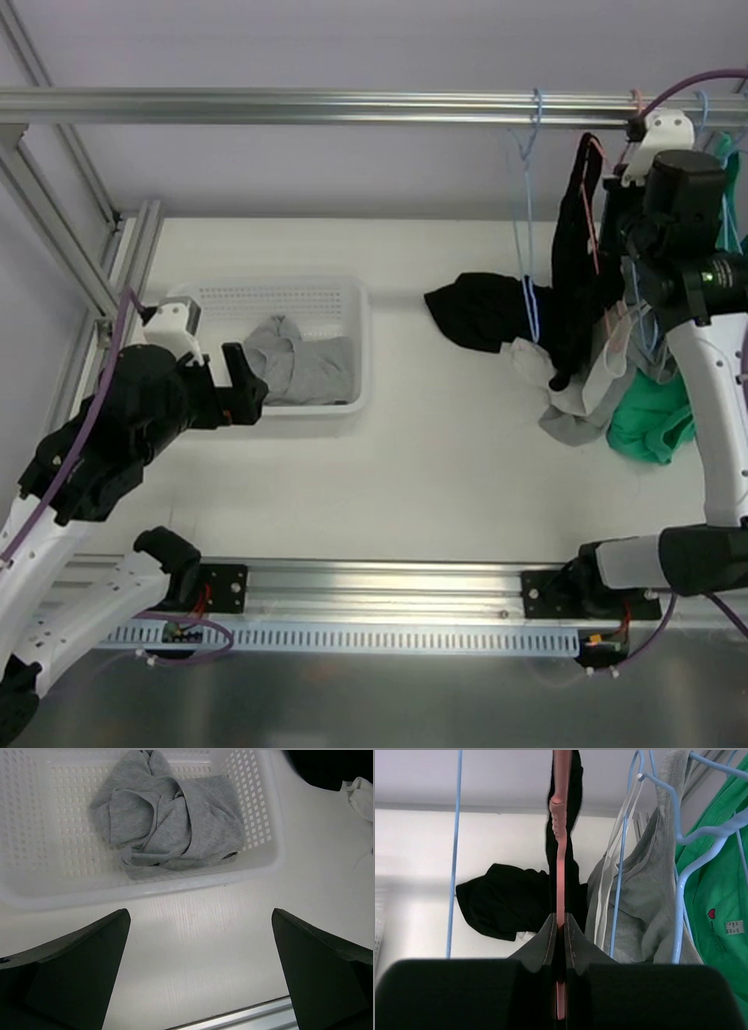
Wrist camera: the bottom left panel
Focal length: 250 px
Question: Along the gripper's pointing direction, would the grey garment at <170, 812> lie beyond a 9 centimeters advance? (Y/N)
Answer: Y

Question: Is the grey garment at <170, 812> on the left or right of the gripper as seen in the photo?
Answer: left

